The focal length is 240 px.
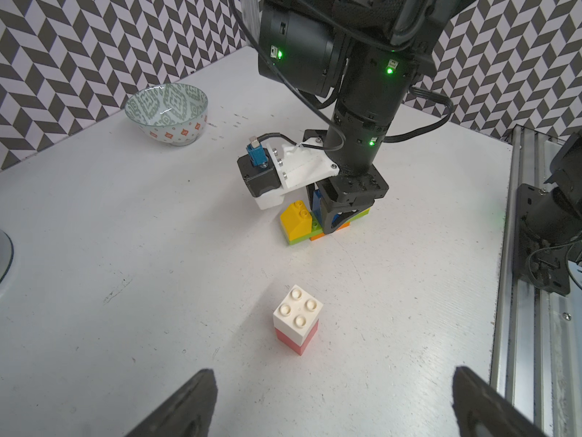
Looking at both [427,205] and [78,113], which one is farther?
[78,113]

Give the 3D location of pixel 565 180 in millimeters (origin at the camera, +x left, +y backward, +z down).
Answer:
(-338, -265, -46)

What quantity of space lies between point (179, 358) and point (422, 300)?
27.4 cm

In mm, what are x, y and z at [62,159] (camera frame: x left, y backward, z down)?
(342, -421, -81)

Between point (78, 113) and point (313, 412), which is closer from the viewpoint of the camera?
point (313, 412)

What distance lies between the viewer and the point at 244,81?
57.8cm

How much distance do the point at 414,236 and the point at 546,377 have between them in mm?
199

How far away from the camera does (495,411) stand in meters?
0.06

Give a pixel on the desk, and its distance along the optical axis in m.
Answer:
[102, 266], 0.312 m

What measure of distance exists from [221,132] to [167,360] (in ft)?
1.15

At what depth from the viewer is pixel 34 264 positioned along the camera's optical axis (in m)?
0.32

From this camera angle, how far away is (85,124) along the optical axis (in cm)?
46.9

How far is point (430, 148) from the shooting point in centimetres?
45.1

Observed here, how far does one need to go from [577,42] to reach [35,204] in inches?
34.71

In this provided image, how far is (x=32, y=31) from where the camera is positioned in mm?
391

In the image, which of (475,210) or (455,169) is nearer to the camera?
(475,210)

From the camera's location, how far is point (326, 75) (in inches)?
7.82

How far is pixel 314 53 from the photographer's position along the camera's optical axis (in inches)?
7.39
